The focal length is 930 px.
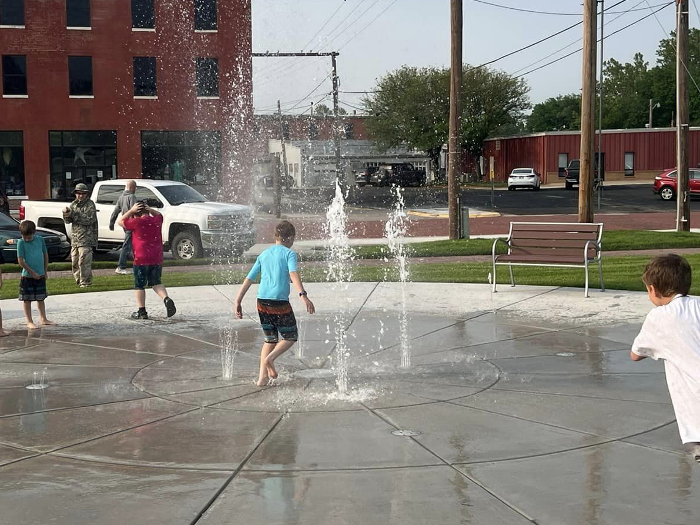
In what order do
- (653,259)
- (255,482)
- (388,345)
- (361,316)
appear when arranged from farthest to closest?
(361,316), (388,345), (255,482), (653,259)

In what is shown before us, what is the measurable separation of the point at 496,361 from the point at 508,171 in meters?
71.3

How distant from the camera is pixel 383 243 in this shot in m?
25.7

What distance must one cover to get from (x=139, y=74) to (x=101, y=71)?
5.82ft

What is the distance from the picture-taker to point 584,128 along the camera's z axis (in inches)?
786

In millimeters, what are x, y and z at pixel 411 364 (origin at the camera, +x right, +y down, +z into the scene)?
(608, 1022, 9369)

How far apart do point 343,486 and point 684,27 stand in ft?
87.2

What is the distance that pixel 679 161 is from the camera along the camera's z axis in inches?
1135

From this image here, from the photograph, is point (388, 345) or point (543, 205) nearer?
point (388, 345)

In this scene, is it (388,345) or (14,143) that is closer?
(388,345)

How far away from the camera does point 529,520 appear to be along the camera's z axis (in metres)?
5.19

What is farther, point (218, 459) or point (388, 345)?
point (388, 345)

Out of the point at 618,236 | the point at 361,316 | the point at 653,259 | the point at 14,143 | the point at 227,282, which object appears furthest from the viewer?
the point at 14,143

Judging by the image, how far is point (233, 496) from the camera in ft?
18.3

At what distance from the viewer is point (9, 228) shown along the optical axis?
21808 mm

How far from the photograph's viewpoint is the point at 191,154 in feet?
147

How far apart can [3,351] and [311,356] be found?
11.4ft

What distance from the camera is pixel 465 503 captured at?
546 centimetres

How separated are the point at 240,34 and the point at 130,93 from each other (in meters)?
6.06

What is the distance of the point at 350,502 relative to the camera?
5471 millimetres

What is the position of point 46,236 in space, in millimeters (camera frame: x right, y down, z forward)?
(-6928, -602, 20980)

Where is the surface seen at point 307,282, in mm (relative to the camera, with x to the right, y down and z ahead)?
(-753, 352, 16461)

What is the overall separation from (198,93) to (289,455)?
40184 millimetres
